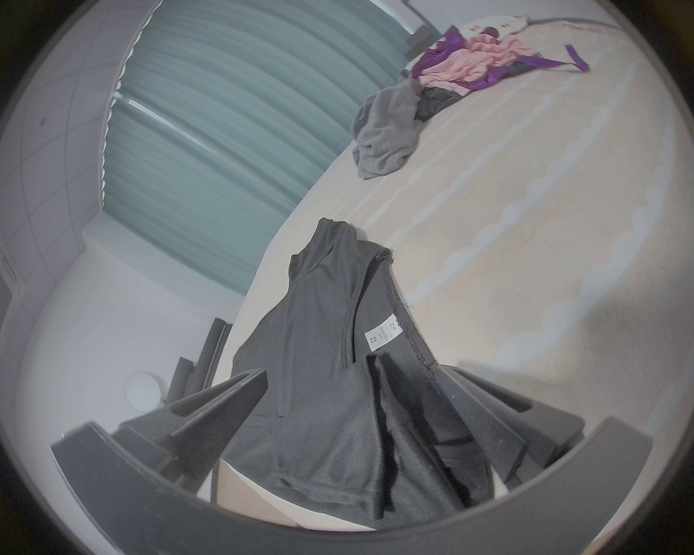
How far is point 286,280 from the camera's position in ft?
1.517

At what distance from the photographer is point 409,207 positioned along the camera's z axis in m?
0.207

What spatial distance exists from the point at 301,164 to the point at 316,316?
154.5cm

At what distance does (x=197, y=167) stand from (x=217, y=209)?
0.465 metres

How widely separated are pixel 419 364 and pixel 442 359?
15 millimetres

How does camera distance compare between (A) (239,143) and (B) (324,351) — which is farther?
(A) (239,143)

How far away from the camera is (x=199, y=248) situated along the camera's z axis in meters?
1.878

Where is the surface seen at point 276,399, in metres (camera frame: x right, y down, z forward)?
(-0.099, 0.172, 0.227)

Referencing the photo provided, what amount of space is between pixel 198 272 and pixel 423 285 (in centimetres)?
287.4

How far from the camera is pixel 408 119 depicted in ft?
0.878

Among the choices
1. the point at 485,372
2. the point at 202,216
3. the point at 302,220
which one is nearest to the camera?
the point at 485,372

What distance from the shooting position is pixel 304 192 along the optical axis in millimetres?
1553

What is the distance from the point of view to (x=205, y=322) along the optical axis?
6.425ft

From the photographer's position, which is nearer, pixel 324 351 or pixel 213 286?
pixel 324 351

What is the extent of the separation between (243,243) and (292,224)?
1286 millimetres

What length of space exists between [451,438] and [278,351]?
0.277 meters

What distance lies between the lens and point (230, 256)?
2.033 metres

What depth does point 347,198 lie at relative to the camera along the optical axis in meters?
0.408

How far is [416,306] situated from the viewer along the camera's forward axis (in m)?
0.140

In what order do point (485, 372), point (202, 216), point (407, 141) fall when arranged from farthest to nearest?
point (202, 216), point (407, 141), point (485, 372)

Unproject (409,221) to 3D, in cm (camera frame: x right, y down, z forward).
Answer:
(7.0, -6.2, 19.6)

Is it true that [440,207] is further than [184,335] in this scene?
No

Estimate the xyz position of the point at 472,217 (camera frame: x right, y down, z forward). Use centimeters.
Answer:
(10.4, -5.0, 13.3)
